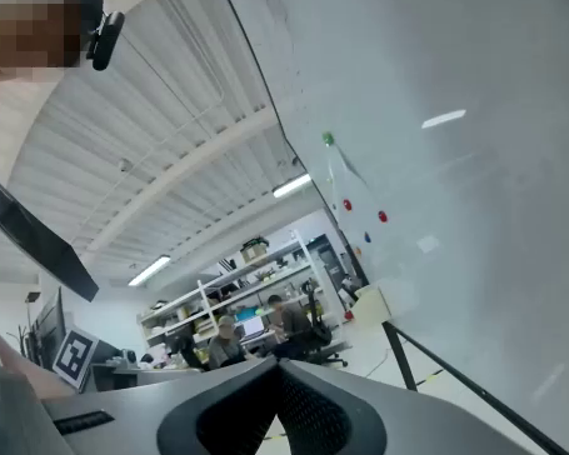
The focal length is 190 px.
**distance camera the point at (178,244)
Measure in m. Roughly is fine.**
3.4 meters.

**need distance the point at (390,270) to the point at (109,219)
Measure in m. Roughly is fine.**
3.0 meters.

**Can you measure the point at (248,136) to the point at (158,339) (m)? Roughly is fine.**
3.9 meters.

**I want to know how far the point at (248,136) is from the camera. Measure in m. Roughly is fine.**
1.9 meters.

**Can you estimate how far the point at (178,244) is from the point at (389,211) (m)? Roughly is fine.**
3.8 meters.

**What's the camera depth reading for the point at (158,339) (m)? Roughly is fine.**
2.9 meters.

